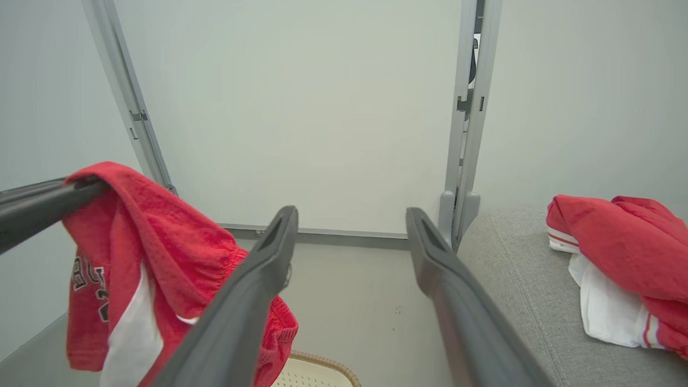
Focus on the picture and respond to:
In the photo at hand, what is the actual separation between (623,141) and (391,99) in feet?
1.906

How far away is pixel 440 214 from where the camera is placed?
82.1 cm

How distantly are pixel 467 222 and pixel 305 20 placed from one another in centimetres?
71.1

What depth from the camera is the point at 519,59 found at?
0.628 meters

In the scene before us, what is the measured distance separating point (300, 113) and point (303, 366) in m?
0.623

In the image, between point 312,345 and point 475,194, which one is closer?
point 312,345

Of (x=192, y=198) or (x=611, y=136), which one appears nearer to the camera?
(x=611, y=136)

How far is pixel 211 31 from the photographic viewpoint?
732mm

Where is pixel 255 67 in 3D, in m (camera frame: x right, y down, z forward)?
(-0.247, -0.354, 0.753)

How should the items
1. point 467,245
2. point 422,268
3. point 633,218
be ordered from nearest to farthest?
point 422,268
point 633,218
point 467,245

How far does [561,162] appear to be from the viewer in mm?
699

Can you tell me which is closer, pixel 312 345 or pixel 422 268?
pixel 422 268

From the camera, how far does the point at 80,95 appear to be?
2.154 ft

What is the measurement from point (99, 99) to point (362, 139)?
725 millimetres

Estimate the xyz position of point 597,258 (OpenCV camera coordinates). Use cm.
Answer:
(26.1, 6.7, 27.4)

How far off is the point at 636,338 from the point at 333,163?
0.703 m

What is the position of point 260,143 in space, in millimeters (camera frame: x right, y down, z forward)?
(-261, -157, 848)

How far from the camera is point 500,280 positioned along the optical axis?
372 mm

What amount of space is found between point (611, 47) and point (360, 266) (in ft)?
2.726

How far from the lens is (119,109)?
29.71 inches

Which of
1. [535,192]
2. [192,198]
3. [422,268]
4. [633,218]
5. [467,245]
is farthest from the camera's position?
[192,198]

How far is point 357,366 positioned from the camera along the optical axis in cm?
58.2

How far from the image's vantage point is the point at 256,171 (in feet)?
2.931
